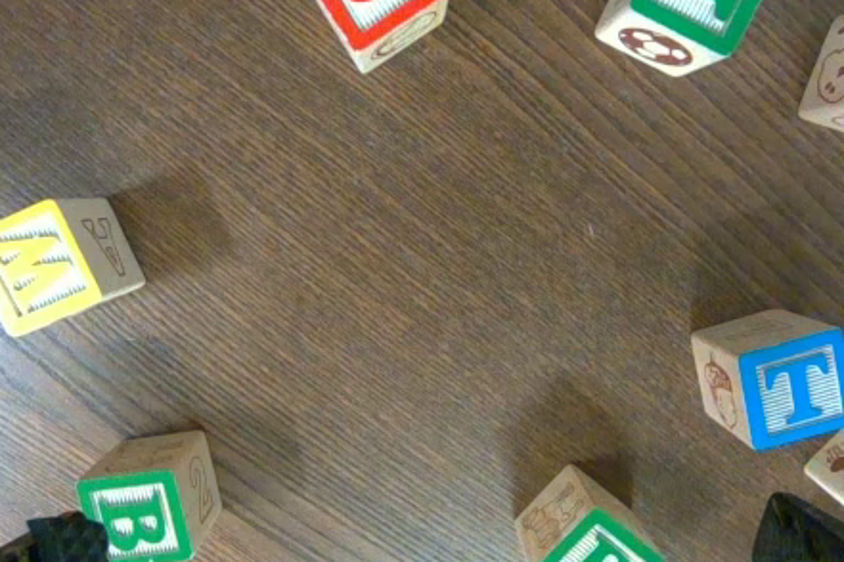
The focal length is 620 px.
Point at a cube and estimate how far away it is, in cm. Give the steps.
Pixel: (52, 259)
Edges: (29, 209), (74, 312)
Size in pixels = √((74 − 29)² + (312 − 209)²) = 112 px
True size ≈ 3.0 cm
Distance = focal length × true size / size in pixels = 620 × 3.0 / 112 = 16.6 cm
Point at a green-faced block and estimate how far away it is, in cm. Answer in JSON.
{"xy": [596, 561], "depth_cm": 18.6}
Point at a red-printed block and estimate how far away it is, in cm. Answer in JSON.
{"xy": [383, 10], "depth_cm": 15.5}
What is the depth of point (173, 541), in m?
0.184
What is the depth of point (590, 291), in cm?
20.1
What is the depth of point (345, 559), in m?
0.220
